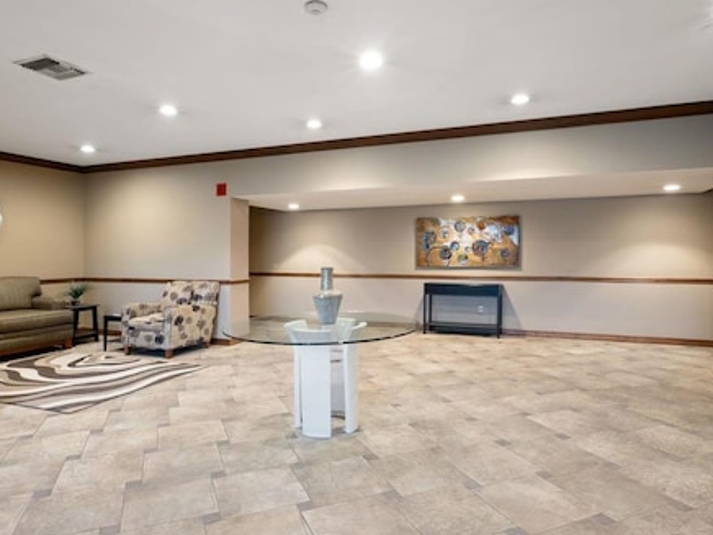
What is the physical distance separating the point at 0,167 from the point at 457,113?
19.8ft

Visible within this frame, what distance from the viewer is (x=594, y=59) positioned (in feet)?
11.0

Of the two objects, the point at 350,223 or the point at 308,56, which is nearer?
the point at 308,56

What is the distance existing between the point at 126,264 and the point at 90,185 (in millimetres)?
1407

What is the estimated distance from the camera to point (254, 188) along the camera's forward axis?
634 centimetres

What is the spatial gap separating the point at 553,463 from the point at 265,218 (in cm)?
678

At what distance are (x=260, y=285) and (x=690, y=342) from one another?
262 inches

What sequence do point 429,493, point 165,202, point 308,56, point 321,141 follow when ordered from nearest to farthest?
point 429,493 → point 308,56 → point 321,141 → point 165,202

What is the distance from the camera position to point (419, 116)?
189 inches

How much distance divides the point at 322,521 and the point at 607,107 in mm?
4331

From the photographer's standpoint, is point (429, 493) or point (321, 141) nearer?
point (429, 493)

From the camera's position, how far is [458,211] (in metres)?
7.36

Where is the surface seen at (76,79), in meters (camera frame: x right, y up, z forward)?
(-2.21, 1.49, 3.74)

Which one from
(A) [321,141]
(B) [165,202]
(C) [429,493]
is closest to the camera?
(C) [429,493]

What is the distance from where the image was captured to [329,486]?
8.48 ft

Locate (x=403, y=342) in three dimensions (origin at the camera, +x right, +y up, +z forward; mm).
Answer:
(648, -1039, 6674)

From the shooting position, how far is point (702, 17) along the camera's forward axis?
2.74m

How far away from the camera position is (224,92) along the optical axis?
4.07 metres

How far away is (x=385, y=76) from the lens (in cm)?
367

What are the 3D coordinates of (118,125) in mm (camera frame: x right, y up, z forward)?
(-2540, 1525, 5076)

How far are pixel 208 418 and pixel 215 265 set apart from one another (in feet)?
10.9

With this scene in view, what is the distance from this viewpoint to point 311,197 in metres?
6.45

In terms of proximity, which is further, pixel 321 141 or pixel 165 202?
pixel 165 202
